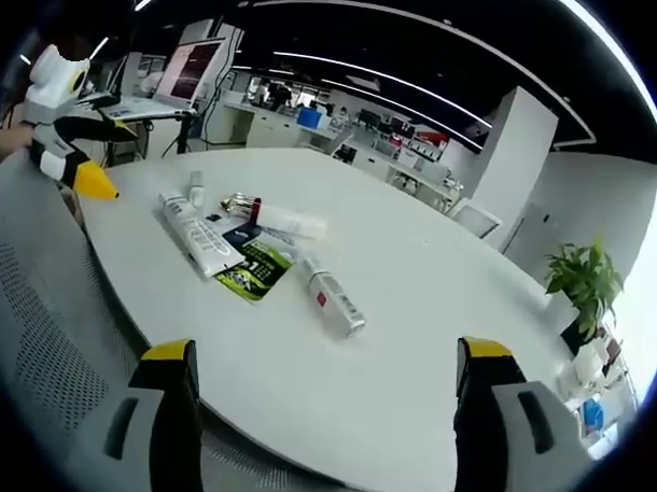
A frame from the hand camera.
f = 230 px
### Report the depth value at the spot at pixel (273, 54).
About 364.8 centimeters from the camera.

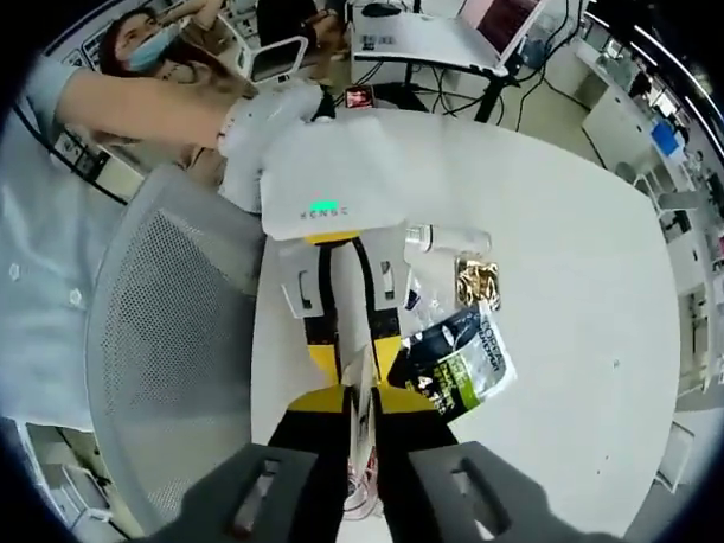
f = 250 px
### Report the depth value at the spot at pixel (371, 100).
About 51.5 centimeters from the camera.

